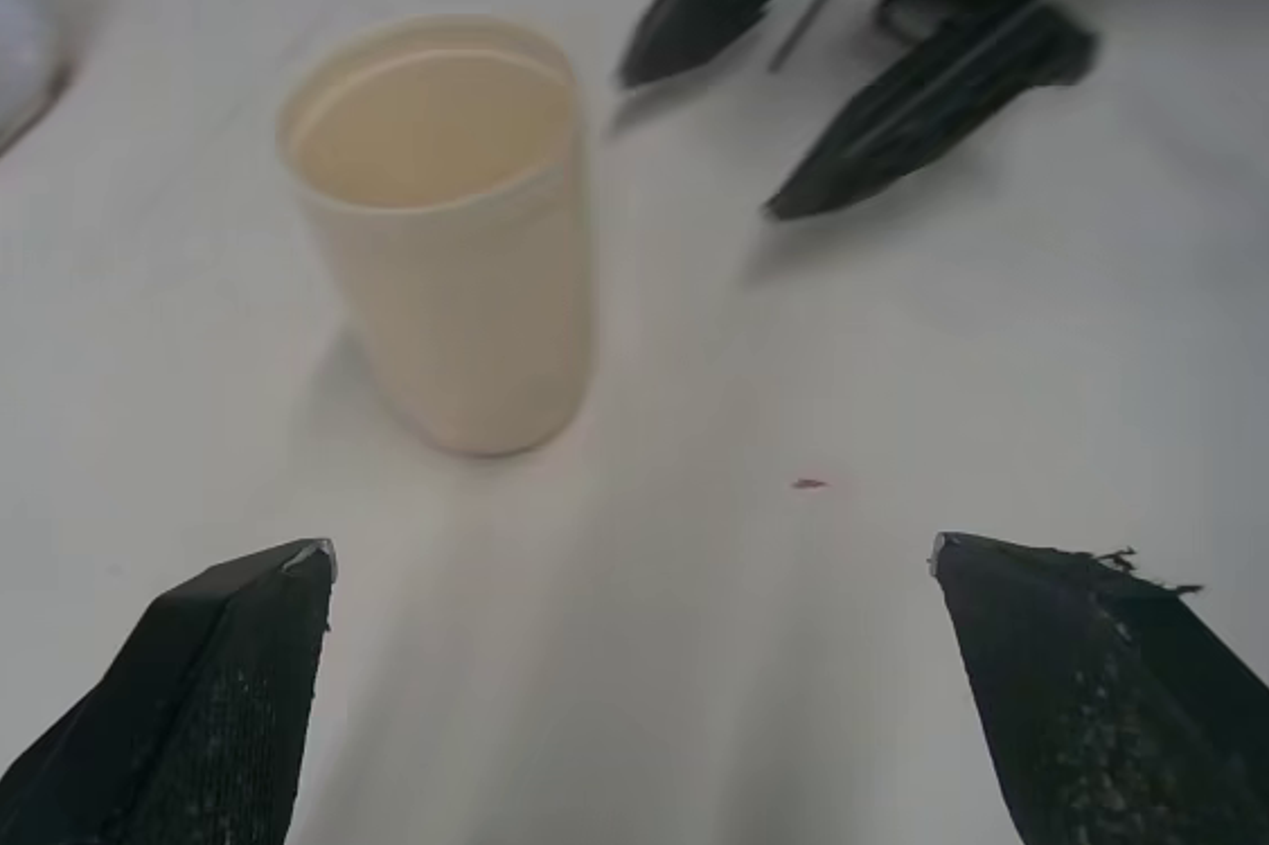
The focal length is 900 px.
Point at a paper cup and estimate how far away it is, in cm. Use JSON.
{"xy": [447, 224], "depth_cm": 16.4}
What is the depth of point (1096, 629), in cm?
7.4
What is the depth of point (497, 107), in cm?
20.2
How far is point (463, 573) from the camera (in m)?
0.204
